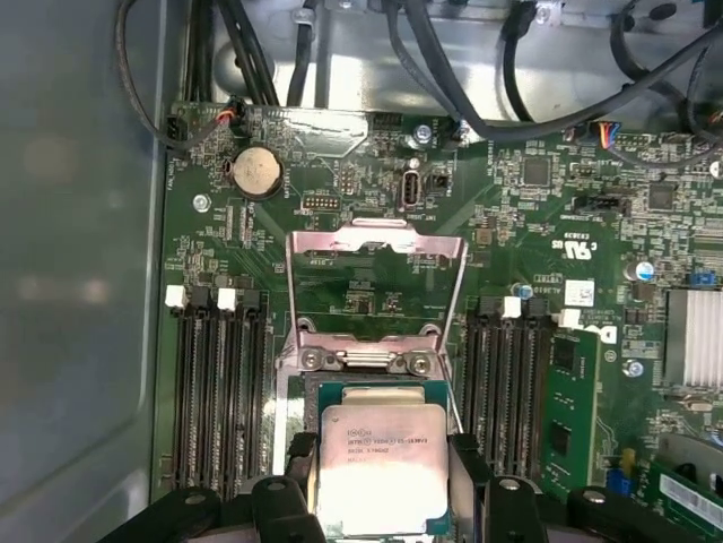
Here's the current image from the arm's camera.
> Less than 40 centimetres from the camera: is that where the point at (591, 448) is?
yes
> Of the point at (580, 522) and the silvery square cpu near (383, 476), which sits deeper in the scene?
the silvery square cpu near (383, 476)
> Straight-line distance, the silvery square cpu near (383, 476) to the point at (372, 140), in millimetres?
approximately 135 millimetres
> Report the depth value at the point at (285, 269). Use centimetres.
approximately 19.4 centimetres
